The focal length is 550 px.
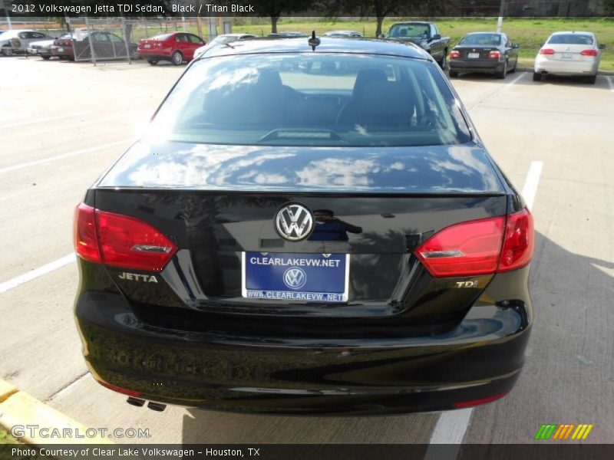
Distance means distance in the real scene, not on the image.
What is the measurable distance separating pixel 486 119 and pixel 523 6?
63179mm

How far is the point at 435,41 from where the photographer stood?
66.2 ft

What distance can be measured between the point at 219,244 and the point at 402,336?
744 mm

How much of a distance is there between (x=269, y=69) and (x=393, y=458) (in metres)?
2.17

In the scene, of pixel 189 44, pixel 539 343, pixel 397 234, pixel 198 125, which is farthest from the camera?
pixel 189 44

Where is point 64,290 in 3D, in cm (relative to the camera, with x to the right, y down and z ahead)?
(-175, 43, 394)

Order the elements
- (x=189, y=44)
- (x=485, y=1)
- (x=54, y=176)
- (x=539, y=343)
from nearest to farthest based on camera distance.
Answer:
(x=539, y=343) → (x=54, y=176) → (x=189, y=44) → (x=485, y=1)

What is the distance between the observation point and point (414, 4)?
2848 centimetres

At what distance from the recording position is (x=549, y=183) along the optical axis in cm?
662

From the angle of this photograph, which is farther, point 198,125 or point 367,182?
point 198,125

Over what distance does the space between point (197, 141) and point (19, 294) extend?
2.20 meters

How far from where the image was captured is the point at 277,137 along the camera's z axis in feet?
8.54

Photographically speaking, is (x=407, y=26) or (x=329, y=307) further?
(x=407, y=26)

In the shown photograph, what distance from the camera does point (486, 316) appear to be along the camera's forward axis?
2.05m

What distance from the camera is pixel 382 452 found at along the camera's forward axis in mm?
2492

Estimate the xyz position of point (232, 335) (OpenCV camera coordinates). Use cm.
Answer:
(-27, 39, 200)

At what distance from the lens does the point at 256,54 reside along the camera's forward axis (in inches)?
130

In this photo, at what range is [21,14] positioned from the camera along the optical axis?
50.1 m

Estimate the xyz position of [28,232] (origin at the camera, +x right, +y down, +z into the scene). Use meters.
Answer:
(-2.54, 0.02, 4.98)

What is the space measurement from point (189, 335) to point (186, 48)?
25.5 metres

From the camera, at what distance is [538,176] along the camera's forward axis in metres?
6.92

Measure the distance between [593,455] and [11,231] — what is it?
4857 millimetres

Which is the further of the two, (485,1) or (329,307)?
(485,1)
